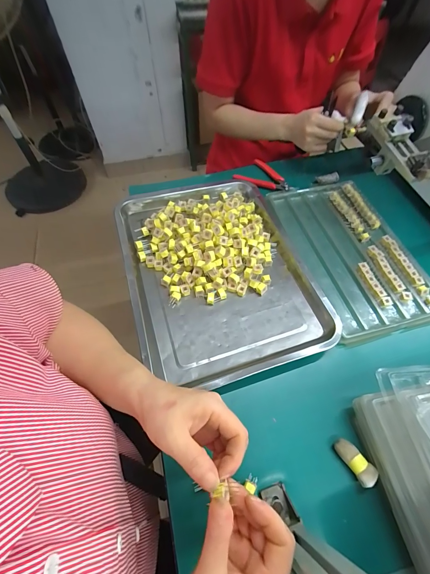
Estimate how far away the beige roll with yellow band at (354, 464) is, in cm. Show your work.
Opposite edges: (339, 438), (374, 485)
Actual span across the line of sight ≈ 6.9 cm
Span in the image = √((374 − 339)² + (485 − 438)²) = 59 px
Focal length ≈ 270 px
Distance from the camera = focal length × actual span ÷ span in the image = 270 × 6.9 ÷ 59 = 31.6 cm
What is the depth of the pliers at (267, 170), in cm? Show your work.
Opposite edges: (233, 175), (289, 189)
Actual span across the line of sight ≈ 12.7 cm
Span in the image = √((289 − 233)² + (189 − 175)²) = 58 px
Distance from the camera = focal length × actual span ÷ span in the image = 270 × 12.7 ÷ 58 = 59.1 cm
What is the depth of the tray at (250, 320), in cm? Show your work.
Opposite edges: (202, 184), (239, 380)
Actual span across the line of sight ≈ 33.2 cm
Span in the image = √((239 − 202)² + (380 − 184)²) = 199 px
Distance from the camera = focal length × actual span ÷ span in the image = 270 × 33.2 ÷ 199 = 45.0 cm
